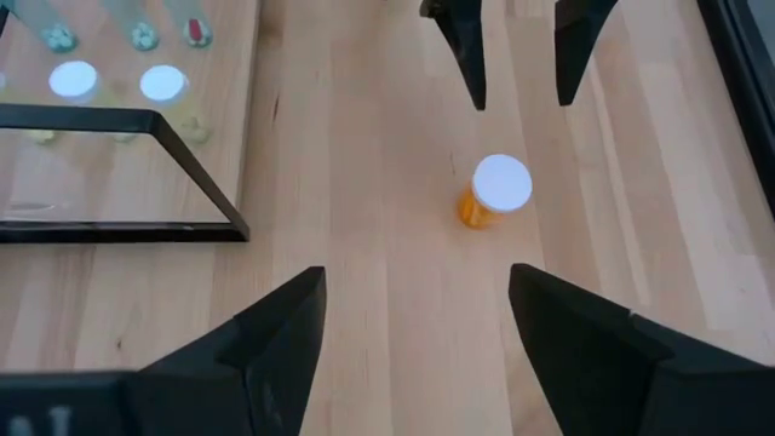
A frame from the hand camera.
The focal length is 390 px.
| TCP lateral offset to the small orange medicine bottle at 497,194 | Right by 71 millimetres. |
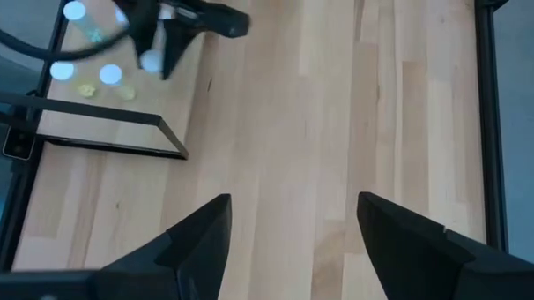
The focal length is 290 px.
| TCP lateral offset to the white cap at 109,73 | Left by 209 millimetres. |
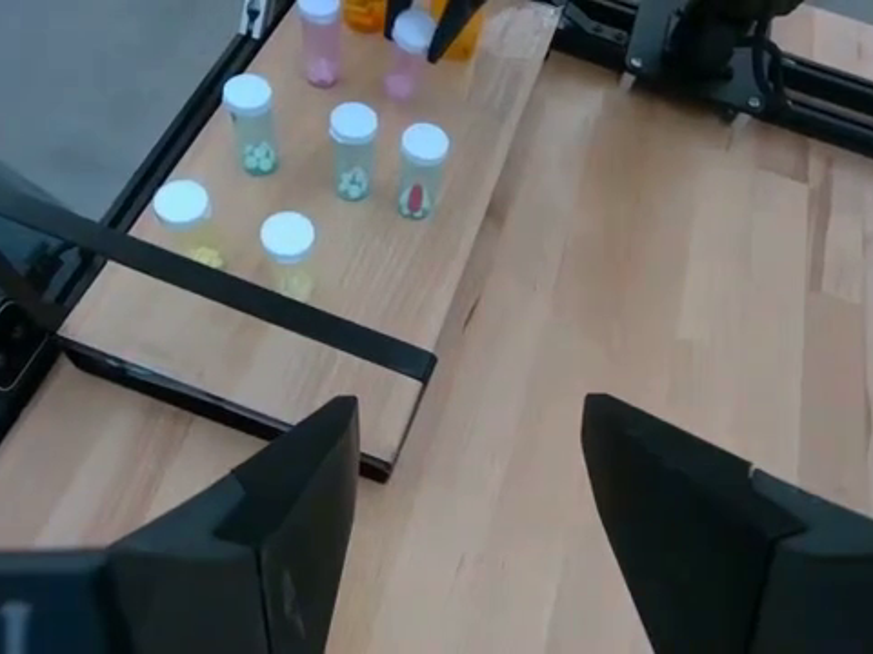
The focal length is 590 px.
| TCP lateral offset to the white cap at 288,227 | Left by 81 millimetres. |
